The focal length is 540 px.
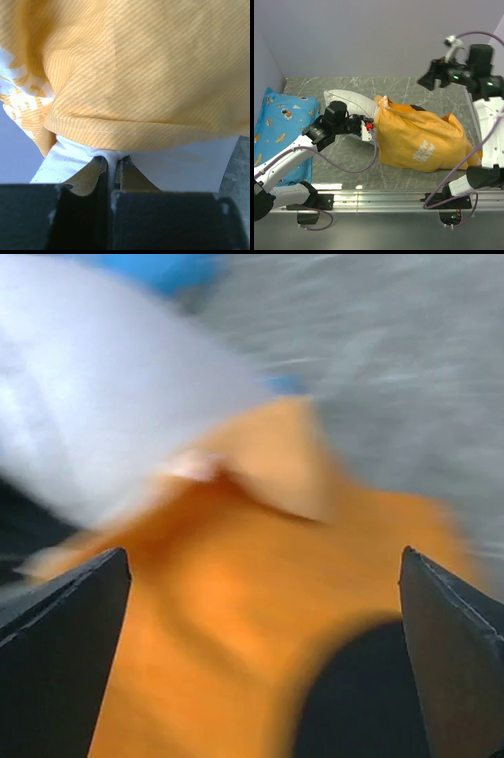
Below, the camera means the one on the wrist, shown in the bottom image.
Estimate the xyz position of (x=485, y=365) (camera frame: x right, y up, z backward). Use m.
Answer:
(0.235, 0.141, -0.525)

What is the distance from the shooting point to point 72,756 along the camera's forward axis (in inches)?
4.49

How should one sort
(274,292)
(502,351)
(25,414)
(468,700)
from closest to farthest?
(468,700) < (25,414) < (502,351) < (274,292)

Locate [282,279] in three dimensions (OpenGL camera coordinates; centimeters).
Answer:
(3.8, 27.7, -65.0)

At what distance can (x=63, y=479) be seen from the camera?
319 mm

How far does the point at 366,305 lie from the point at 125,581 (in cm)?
53.4

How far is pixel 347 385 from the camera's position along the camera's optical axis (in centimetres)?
57.9

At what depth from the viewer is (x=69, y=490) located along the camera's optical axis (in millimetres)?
321

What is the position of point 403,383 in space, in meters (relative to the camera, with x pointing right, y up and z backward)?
(0.159, 0.128, -0.554)

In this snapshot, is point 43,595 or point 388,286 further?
point 388,286

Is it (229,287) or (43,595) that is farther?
(229,287)

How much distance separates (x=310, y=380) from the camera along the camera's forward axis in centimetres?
59.8

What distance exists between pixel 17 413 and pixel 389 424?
363 mm

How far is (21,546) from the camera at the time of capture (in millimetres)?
308

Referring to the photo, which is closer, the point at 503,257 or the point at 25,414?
the point at 25,414

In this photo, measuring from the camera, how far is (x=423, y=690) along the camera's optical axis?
0.12m

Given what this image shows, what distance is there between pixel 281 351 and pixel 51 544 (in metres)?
0.40

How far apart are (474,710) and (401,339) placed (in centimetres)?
53.8

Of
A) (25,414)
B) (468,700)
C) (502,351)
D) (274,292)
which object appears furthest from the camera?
(274,292)

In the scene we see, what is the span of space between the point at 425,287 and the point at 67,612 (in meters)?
0.58

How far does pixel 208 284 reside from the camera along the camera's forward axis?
665 mm

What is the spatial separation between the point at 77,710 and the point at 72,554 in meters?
0.20

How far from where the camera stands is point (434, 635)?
112 millimetres
